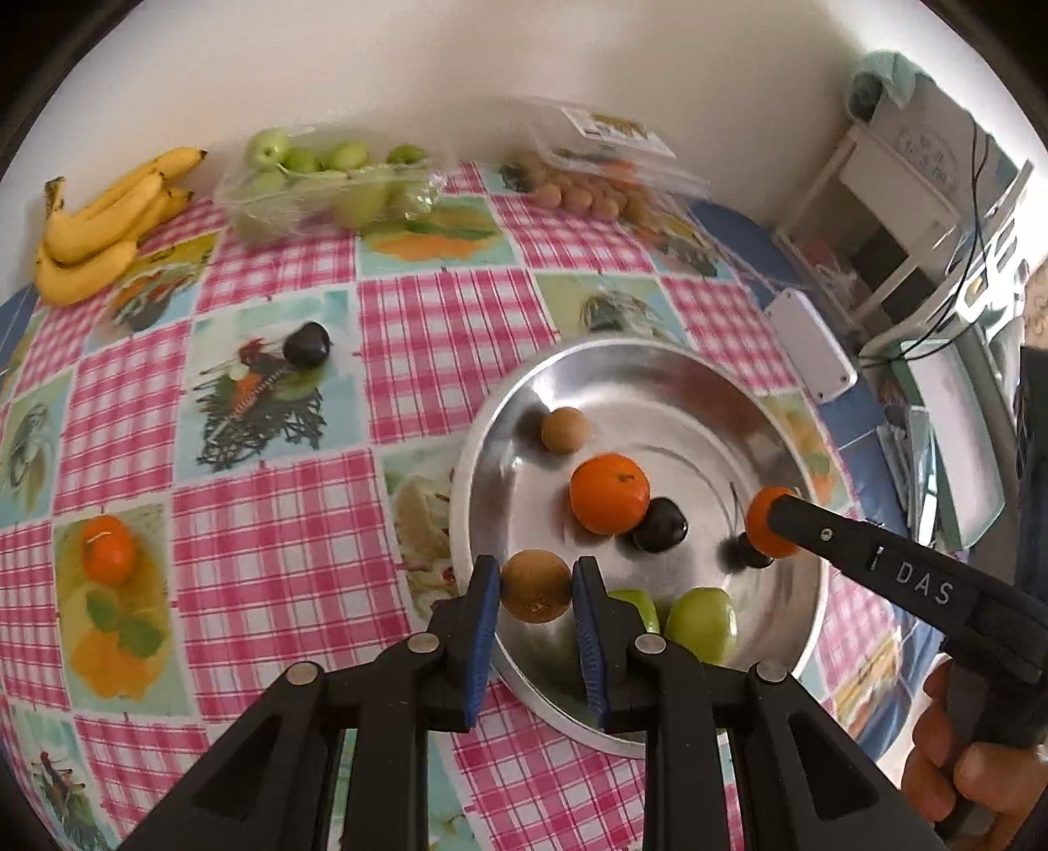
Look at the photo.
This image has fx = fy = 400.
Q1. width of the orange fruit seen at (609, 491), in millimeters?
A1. 39 millimeters wide.

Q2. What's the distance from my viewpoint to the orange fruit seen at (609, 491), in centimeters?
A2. 18.6 centimeters, roughly.

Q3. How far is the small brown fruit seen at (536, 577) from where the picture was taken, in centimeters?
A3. About 12.0 centimeters from the camera.

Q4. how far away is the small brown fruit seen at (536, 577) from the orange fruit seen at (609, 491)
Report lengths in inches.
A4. About 3.0 inches apart.

